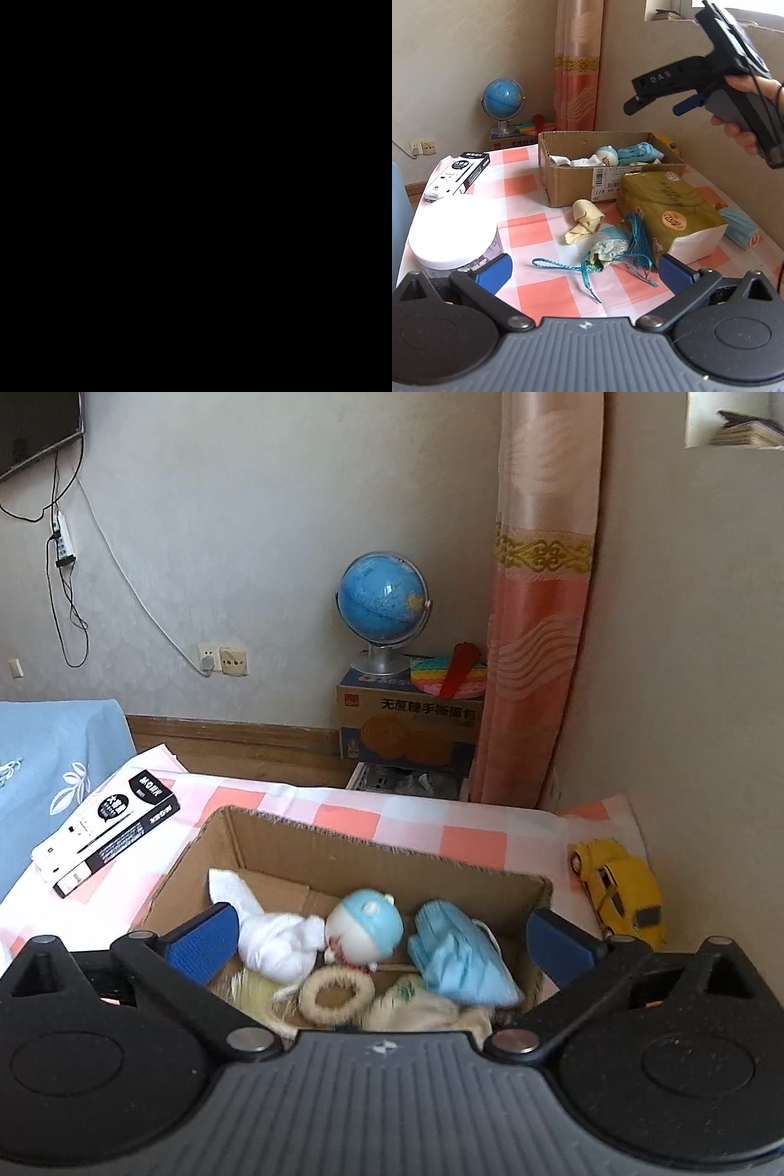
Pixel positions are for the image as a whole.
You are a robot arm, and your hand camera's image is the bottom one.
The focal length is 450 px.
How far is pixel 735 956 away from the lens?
69 millimetres

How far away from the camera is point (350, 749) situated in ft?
3.584

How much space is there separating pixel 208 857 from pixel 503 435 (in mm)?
750

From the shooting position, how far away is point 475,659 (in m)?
1.073

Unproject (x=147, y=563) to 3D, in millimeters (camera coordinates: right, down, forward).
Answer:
(-725, -671, 1085)

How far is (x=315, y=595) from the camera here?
1.103 meters

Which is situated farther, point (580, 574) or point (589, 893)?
point (580, 574)

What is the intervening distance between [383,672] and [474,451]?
1.945ft

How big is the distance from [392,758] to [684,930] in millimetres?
863

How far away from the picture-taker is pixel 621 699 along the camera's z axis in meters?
0.485

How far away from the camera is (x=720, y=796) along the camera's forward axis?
0.254 m

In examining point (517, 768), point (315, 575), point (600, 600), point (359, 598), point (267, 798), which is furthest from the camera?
point (315, 575)

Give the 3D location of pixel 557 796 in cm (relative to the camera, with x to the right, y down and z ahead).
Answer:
(29.6, 2.0, 76.8)

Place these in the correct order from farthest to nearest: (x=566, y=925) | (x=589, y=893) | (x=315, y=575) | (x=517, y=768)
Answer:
1. (x=315, y=575)
2. (x=517, y=768)
3. (x=589, y=893)
4. (x=566, y=925)

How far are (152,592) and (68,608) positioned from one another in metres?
0.423

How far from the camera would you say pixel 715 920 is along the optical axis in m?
0.230

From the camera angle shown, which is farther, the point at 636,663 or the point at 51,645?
the point at 51,645

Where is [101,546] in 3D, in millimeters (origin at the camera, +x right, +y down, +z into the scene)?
(-904, -763, 1051)

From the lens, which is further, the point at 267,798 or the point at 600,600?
the point at 600,600

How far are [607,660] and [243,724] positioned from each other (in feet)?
3.795

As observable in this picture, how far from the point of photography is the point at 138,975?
0.220 feet

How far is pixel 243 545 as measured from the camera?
1038 mm

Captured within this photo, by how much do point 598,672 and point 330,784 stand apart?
0.874 meters
